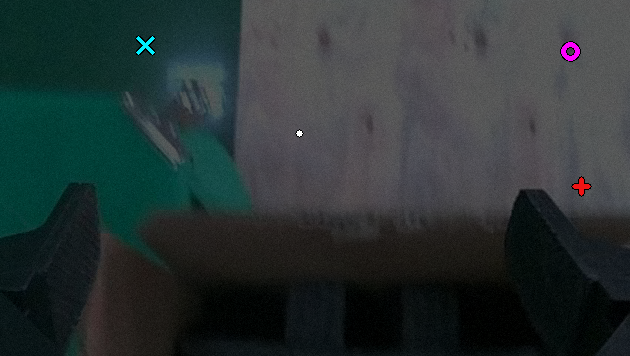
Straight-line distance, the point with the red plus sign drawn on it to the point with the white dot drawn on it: 211 mm.
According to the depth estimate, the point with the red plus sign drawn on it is 485 mm from the camera.
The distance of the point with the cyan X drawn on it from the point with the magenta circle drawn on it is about 337 mm.
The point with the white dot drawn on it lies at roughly 501 mm from the camera.
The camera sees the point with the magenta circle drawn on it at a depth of 510 mm.
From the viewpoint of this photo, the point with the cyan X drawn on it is 525 mm away.
